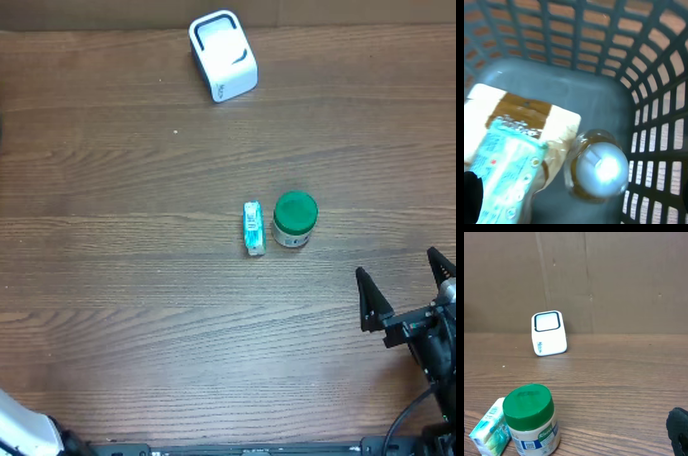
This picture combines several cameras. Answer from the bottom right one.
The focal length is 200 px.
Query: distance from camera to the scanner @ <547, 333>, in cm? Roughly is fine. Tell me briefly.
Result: The scanner @ <547, 333> is at a depth of 54 cm.
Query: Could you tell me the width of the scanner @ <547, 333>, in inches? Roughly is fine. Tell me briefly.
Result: Width-wise, the scanner @ <547, 333> comes in at 4 in.
